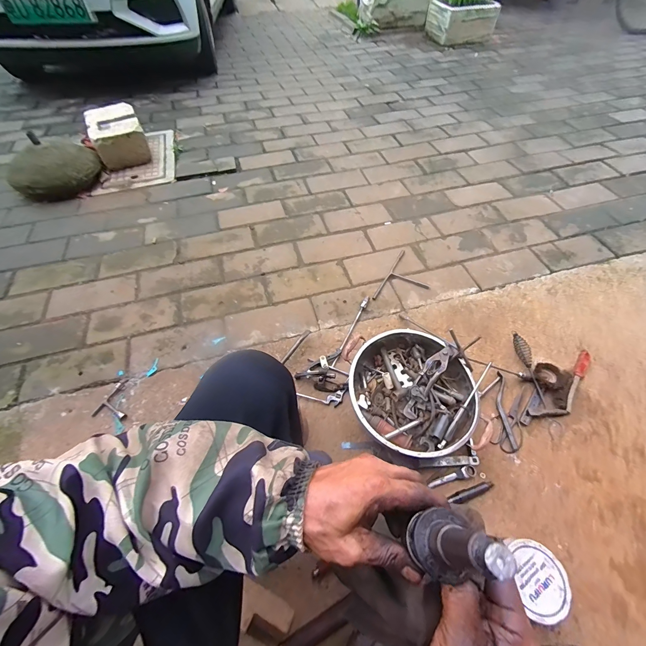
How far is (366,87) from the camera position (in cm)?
222.9

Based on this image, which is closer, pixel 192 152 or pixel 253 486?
pixel 253 486

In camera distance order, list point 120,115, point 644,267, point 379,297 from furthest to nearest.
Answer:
point 120,115
point 644,267
point 379,297

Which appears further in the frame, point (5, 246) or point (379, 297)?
point (5, 246)

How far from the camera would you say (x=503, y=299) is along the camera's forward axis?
1.112 meters

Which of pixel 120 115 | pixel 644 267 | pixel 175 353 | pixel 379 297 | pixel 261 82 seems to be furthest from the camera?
pixel 261 82

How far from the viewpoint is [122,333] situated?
1021 millimetres

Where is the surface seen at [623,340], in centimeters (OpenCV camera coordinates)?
(100.9, 6.0, 103.3)

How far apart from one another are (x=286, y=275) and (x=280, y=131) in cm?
112.2

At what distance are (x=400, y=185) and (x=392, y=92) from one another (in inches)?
46.54

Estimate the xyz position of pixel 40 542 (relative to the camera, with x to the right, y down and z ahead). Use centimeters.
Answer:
(-21.7, 16.9, 23.7)

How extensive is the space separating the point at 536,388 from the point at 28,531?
108.9 centimetres

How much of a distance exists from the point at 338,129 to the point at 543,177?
1.151 meters

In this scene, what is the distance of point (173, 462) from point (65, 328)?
1051mm

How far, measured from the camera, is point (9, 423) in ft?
2.842

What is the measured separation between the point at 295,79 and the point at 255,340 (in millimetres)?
2315

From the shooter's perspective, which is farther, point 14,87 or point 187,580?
point 14,87

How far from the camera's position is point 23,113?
155.8cm

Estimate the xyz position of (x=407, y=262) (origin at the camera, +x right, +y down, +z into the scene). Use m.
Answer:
(0.333, -0.238, 1.208)

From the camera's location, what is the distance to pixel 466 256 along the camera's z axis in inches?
48.59

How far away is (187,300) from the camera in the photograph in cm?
109.5

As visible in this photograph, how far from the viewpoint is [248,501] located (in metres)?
0.268

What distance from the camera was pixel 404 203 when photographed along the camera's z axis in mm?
1419
